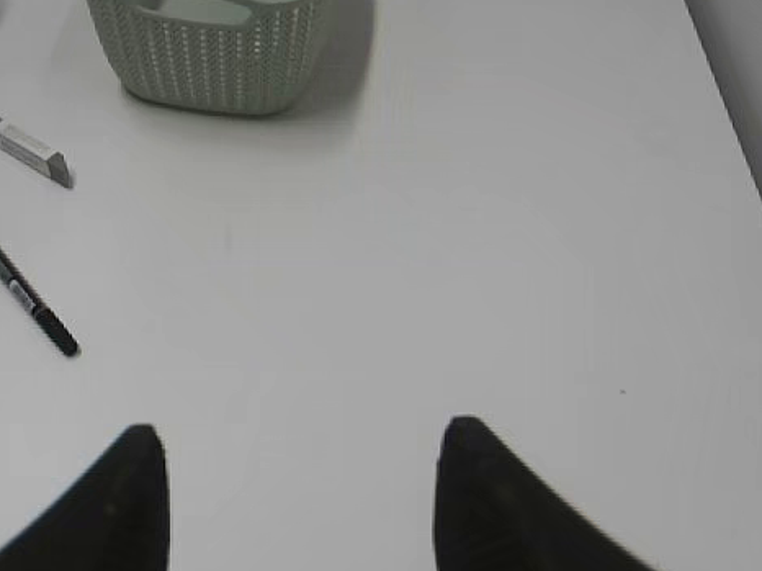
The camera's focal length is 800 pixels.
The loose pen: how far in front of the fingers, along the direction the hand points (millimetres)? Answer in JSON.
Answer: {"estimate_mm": 290}
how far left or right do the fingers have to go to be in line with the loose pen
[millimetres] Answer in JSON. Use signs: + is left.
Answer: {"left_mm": 149}
